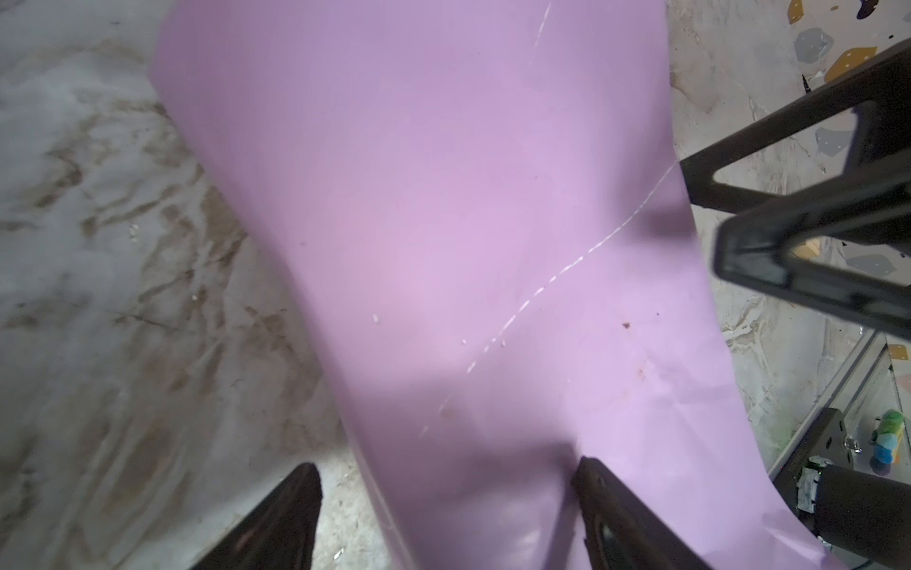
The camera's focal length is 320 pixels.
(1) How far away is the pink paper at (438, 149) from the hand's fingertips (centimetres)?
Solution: 9 cm
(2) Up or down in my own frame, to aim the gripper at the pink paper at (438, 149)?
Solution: up
